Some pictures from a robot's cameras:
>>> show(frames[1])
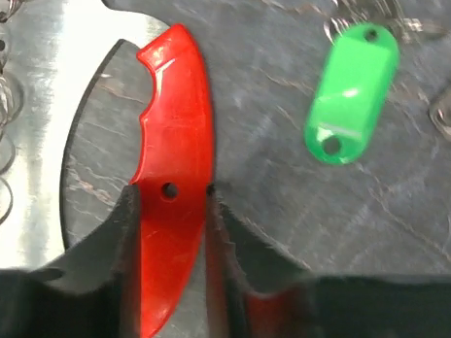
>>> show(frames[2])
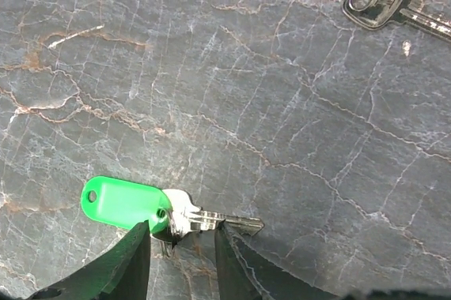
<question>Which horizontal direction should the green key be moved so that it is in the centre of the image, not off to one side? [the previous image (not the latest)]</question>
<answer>Left.</answer>
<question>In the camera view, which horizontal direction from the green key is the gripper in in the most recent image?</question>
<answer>Right.</answer>
